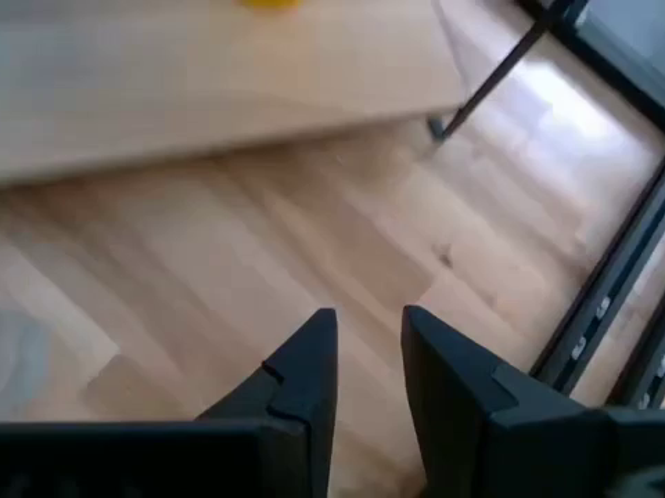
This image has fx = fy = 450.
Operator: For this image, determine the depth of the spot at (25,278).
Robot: 25.3 cm
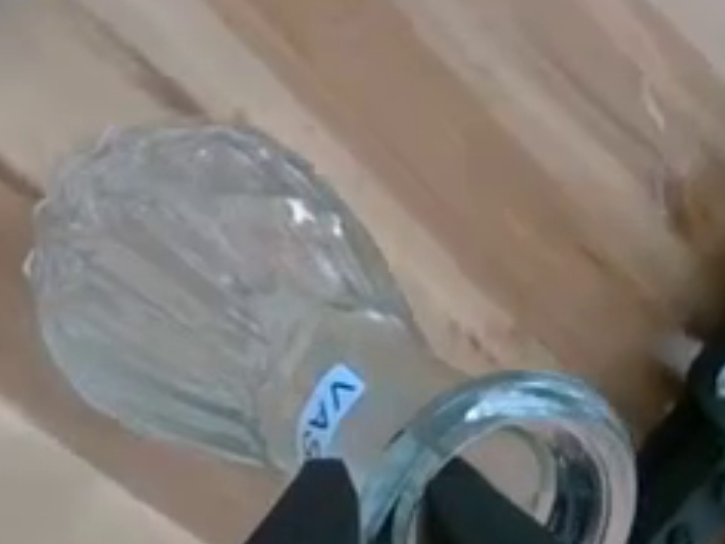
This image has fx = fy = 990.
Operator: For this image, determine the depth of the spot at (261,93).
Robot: 23.5 cm
